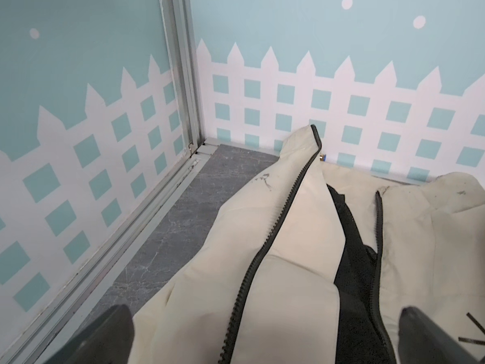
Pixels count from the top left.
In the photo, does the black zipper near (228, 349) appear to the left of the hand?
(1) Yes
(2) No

(1)

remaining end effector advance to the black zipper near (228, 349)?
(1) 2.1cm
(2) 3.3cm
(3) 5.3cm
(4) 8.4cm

(2)

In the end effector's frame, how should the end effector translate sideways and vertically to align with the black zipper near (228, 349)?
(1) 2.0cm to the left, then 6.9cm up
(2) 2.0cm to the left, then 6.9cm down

(2)

